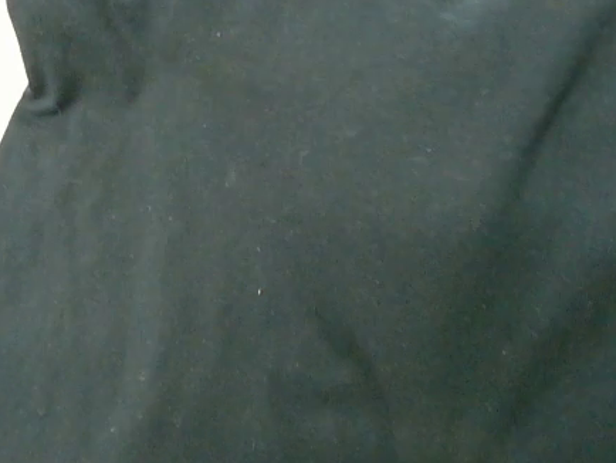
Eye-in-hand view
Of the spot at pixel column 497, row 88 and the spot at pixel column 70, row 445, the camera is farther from the spot at pixel column 70, row 445.
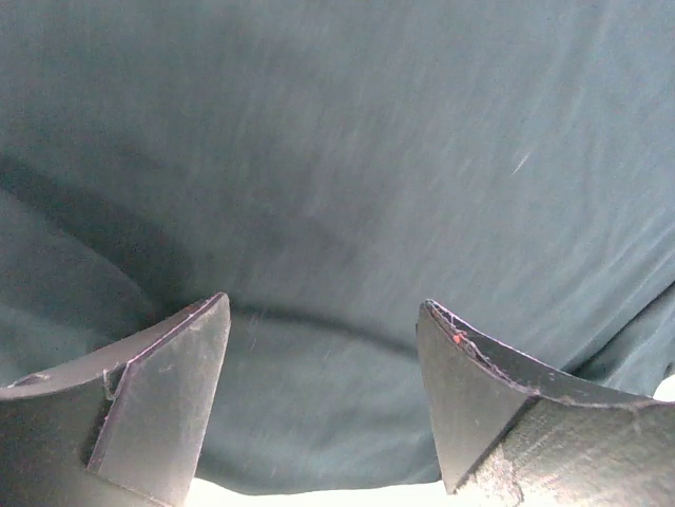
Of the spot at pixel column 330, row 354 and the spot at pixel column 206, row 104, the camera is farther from the spot at pixel column 330, row 354.
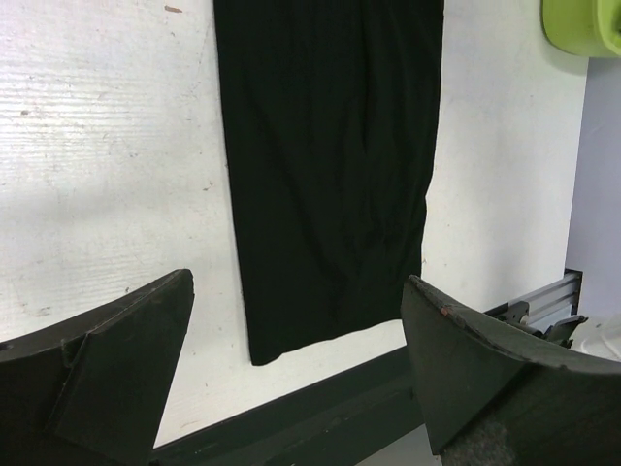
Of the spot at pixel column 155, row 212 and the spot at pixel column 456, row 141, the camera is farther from the spot at pixel column 456, row 141.
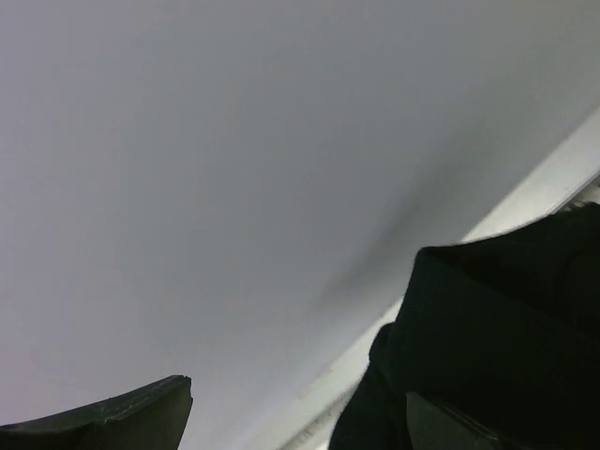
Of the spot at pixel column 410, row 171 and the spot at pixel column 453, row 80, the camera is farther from the spot at pixel column 410, row 171.
